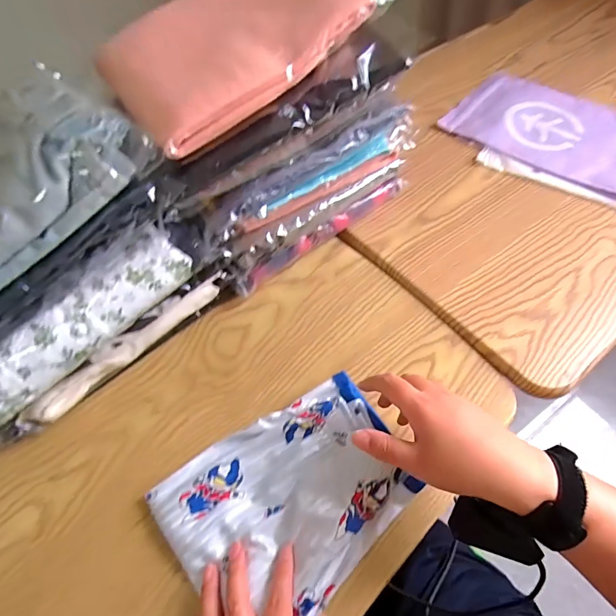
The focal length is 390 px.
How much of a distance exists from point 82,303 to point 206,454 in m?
0.170

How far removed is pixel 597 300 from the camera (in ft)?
1.359

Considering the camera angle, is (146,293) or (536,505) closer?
(536,505)

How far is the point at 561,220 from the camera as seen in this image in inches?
19.23

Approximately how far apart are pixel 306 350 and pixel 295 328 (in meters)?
0.032

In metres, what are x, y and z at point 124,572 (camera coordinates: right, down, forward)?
(-0.152, 0.226, 0.339)

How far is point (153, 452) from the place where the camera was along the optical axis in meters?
0.399

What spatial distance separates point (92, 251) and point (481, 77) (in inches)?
28.63

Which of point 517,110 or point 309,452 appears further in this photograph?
point 517,110

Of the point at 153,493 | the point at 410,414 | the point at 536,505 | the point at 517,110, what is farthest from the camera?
the point at 517,110

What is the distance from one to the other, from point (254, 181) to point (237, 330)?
16.3 cm

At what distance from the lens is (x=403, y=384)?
30.1cm

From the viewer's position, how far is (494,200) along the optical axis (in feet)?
1.700

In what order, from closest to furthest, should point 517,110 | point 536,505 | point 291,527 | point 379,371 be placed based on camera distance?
point 536,505 < point 291,527 < point 379,371 < point 517,110

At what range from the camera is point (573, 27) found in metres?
0.751

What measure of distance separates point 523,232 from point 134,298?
0.454 meters

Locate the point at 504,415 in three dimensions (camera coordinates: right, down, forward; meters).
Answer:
(0.200, 0.109, 0.365)

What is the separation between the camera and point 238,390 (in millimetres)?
423

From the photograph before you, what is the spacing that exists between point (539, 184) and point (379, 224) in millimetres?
237

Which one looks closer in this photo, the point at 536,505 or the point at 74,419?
the point at 536,505

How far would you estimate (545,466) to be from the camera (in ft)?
0.779

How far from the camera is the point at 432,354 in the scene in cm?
41.5

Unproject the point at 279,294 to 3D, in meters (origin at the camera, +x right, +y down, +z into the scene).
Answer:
(-0.030, -0.013, 0.487)
